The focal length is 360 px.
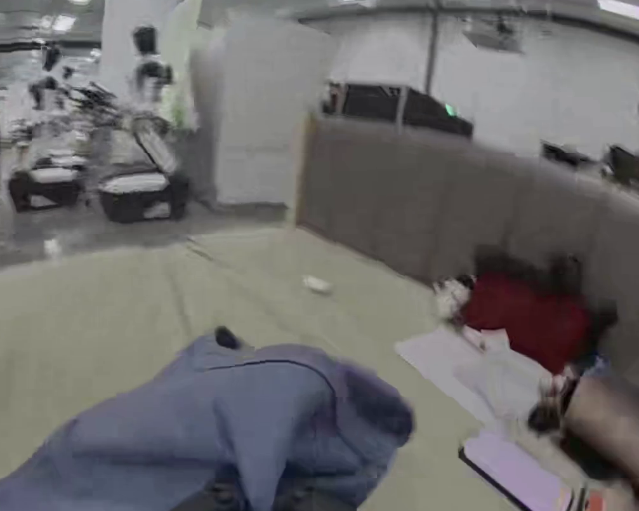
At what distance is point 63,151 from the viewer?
9.261 ft

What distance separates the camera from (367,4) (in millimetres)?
6386

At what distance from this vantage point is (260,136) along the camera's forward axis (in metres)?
3.00

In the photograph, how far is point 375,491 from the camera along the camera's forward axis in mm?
292

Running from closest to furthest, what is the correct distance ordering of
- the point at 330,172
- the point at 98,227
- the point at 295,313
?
the point at 295,313
the point at 330,172
the point at 98,227

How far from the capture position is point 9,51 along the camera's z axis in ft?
14.49

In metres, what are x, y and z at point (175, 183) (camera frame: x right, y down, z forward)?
(-1.066, -0.573, 2.573)

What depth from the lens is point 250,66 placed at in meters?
2.72

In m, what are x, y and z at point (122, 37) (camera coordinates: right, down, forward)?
(-2.680, -3.383, 4.235)

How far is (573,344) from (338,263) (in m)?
0.53

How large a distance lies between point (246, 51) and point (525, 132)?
4.85 m

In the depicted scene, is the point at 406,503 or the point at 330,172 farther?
the point at 330,172

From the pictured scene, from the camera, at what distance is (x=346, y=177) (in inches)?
37.67

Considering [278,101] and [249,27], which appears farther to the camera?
[278,101]

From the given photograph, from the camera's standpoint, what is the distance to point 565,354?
1.762 feet

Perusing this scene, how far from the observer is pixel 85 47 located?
5377 millimetres

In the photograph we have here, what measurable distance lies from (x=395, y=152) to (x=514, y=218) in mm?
319

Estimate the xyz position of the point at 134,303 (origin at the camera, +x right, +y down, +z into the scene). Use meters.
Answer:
(-0.303, 0.072, 0.535)

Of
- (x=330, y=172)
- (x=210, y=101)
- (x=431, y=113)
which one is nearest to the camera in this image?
(x=330, y=172)

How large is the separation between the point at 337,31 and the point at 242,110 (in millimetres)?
5772

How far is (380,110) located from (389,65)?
10.526 feet

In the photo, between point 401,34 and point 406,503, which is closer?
point 406,503

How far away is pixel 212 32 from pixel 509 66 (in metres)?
5.10
